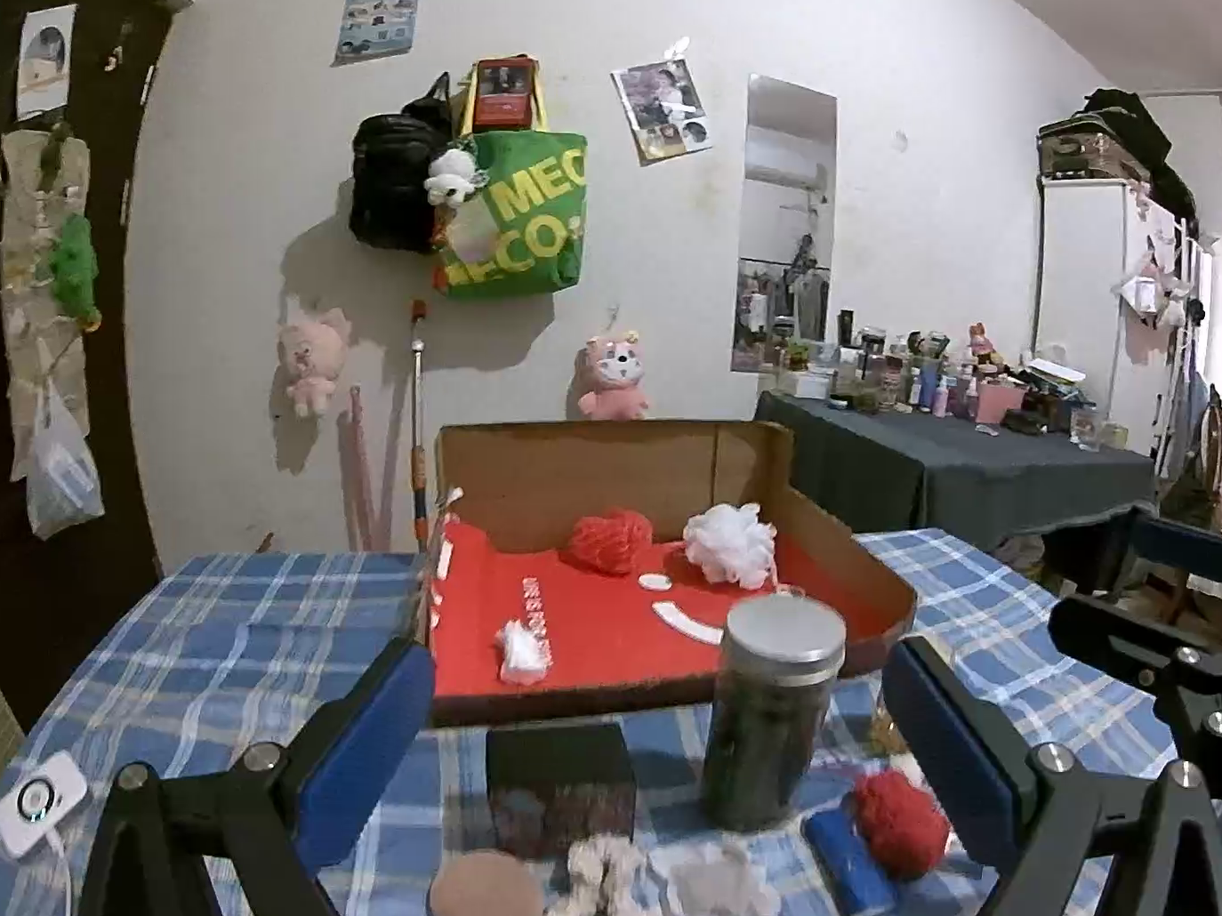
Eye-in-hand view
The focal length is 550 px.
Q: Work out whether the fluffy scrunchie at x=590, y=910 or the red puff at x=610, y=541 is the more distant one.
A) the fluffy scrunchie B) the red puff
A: B
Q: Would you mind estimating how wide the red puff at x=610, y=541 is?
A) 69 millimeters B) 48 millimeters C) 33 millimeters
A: A
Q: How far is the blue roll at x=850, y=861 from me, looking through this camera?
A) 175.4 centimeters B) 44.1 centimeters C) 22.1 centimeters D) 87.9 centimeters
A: C
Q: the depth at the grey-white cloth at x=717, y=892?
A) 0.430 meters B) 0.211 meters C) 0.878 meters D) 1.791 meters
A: B
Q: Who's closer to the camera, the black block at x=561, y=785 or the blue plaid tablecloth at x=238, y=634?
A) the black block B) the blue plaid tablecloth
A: A
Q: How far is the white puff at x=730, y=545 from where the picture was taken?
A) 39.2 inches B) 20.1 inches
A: B
